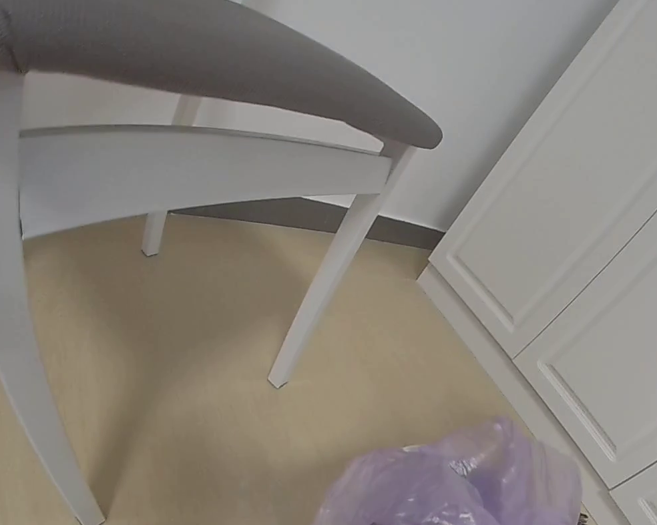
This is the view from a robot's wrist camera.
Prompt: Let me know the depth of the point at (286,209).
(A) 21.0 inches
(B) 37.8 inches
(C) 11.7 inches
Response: (B)

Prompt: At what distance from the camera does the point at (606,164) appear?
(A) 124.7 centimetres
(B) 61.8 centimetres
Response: (B)

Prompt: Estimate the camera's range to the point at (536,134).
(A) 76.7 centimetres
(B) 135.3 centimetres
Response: (A)

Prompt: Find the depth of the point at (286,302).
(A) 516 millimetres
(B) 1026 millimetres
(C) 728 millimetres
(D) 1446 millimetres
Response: (C)

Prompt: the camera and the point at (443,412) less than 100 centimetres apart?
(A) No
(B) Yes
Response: (B)

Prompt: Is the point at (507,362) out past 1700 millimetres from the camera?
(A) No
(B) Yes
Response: (A)

